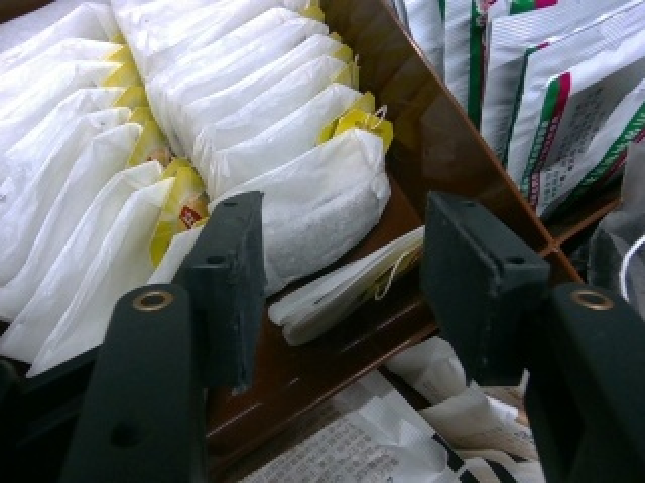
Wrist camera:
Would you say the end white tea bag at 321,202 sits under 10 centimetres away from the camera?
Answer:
No
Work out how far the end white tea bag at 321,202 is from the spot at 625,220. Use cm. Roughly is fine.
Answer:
8
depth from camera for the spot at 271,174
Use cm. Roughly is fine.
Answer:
12
